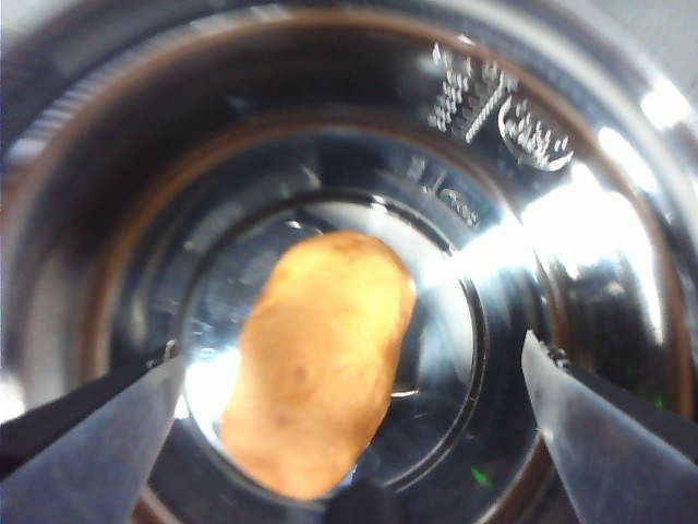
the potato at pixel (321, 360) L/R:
left
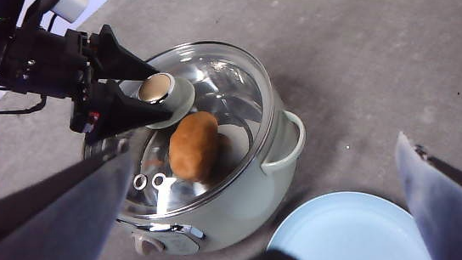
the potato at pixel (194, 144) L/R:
left
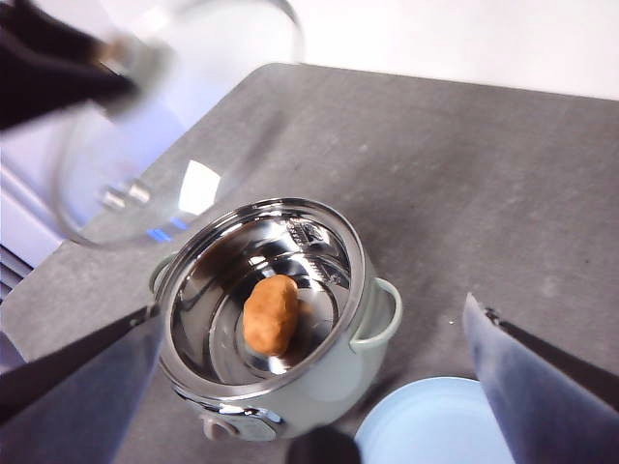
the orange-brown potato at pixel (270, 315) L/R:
left
